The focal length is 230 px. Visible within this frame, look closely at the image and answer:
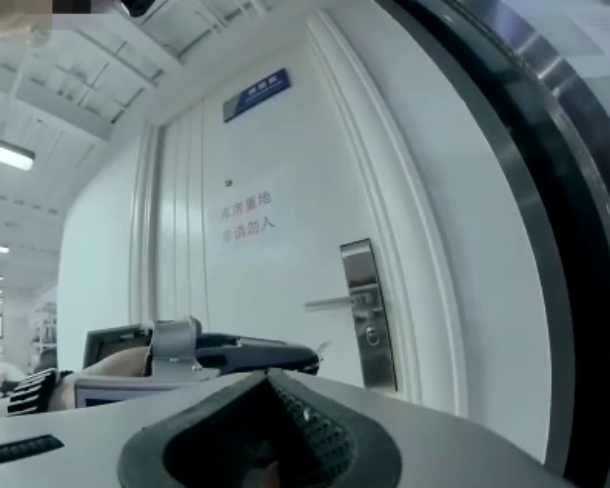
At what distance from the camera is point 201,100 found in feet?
3.03

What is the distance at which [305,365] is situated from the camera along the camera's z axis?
0.18 metres

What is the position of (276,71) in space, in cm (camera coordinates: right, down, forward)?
(-8.4, -66.1, 78.2)

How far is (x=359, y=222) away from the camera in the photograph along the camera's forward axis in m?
0.55

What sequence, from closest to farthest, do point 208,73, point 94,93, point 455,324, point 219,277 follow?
point 455,324, point 219,277, point 208,73, point 94,93

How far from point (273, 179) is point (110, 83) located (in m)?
1.63

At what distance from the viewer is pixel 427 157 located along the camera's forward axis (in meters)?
0.49

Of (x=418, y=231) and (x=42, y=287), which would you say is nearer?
(x=418, y=231)

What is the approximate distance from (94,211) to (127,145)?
472 mm

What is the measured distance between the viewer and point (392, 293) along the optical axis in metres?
0.47

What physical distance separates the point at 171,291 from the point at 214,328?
0.787 ft

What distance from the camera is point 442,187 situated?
18.29 inches

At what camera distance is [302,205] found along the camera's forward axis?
0.61 meters

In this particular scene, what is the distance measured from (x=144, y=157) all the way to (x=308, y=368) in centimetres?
119.2

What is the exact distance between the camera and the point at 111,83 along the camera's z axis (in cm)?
111.4

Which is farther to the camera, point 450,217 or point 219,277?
point 219,277

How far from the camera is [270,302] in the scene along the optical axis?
0.58 meters

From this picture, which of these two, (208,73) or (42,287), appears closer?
(208,73)

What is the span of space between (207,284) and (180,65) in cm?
137.9

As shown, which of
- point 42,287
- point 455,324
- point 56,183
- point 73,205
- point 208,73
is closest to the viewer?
point 455,324

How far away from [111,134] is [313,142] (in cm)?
168.2

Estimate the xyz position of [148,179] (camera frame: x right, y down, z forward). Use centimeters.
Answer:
(-69.2, -30.6, 88.5)

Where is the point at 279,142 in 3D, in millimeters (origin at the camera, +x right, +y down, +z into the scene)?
(-71, -316, 692)
